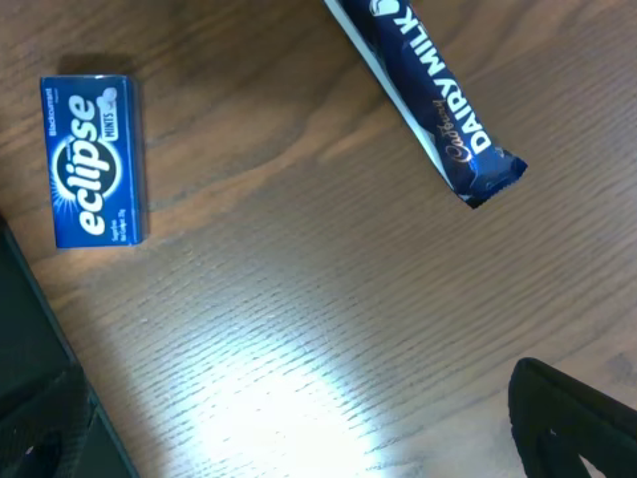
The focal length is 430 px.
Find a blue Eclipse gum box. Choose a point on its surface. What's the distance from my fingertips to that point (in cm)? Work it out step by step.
Where the fingertips would meet: pixel (291, 395), depth ≈ 9.5 cm
Blue Eclipse gum box: pixel (97, 173), depth ≈ 19.5 cm
Forward = object depth - fingertip depth = 19.5 - 9.5 = 10.0 cm
Right of the fingertips ≈ -8.8 cm
Down from the fingertips ≈ -6.4 cm
Distance = √(forward² + right² + down²) = √(10.0² + (-8.8)² + (-6.4)²) = 14.8 cm
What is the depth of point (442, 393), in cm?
24.5
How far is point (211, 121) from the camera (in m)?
0.217
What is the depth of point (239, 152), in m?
0.220
